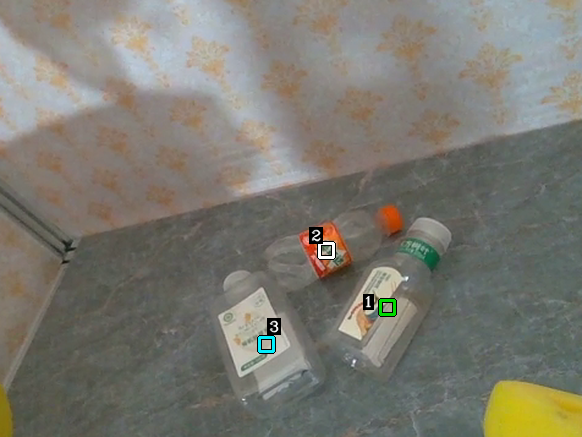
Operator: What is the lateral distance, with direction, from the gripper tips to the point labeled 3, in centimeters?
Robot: 2.0 cm right
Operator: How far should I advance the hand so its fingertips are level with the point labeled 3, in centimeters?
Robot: around 30.7 cm
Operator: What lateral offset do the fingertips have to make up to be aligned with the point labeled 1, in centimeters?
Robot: 12.8 cm right
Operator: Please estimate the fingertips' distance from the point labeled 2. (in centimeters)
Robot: around 43.3 cm
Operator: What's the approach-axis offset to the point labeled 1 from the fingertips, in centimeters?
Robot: around 28.5 cm
